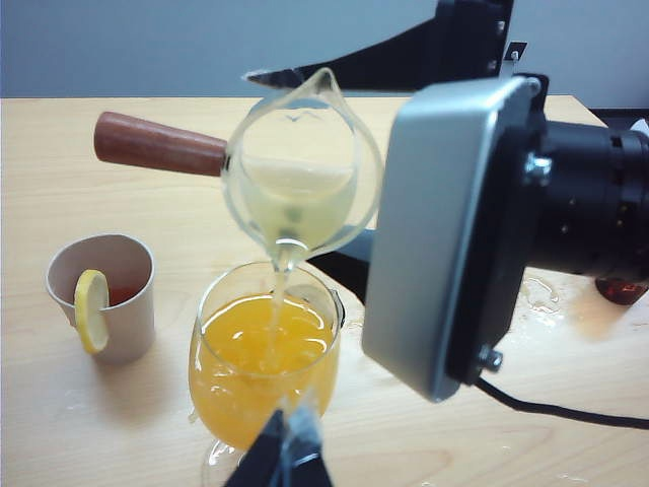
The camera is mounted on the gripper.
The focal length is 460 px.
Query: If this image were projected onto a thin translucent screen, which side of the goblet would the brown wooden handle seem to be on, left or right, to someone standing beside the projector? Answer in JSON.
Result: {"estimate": "left"}
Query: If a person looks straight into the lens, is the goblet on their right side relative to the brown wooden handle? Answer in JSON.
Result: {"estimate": "no"}
